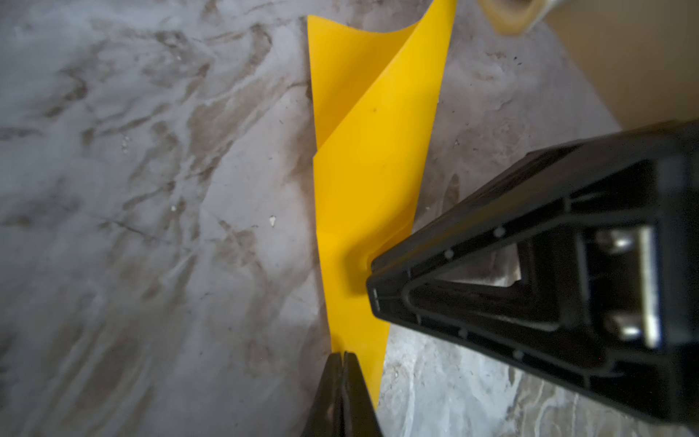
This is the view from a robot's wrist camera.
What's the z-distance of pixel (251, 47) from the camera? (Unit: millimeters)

110 mm

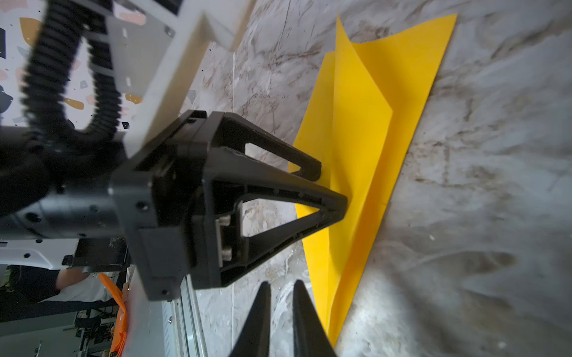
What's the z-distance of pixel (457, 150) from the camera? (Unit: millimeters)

97 mm

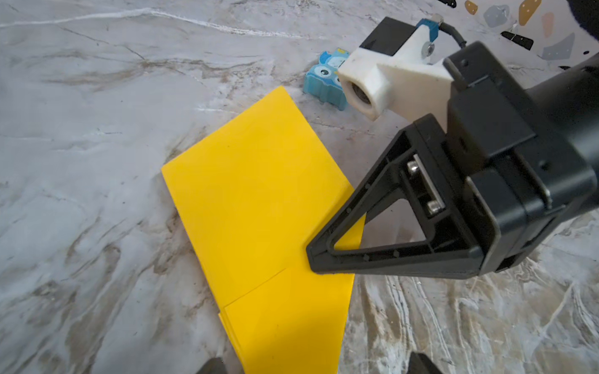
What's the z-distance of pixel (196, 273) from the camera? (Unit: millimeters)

183 mm

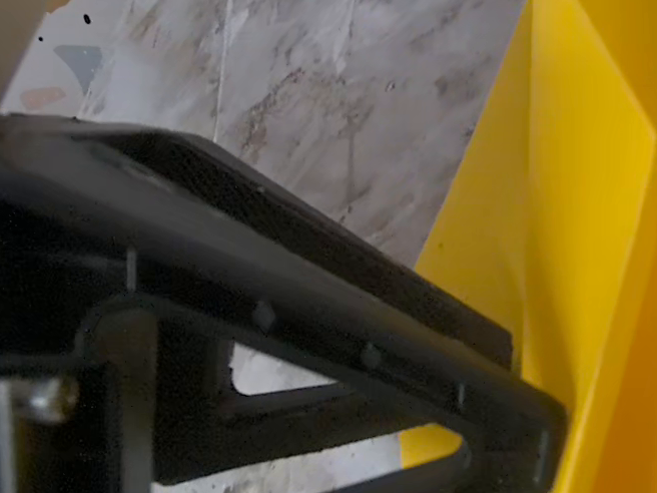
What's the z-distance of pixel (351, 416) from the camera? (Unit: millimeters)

141 mm

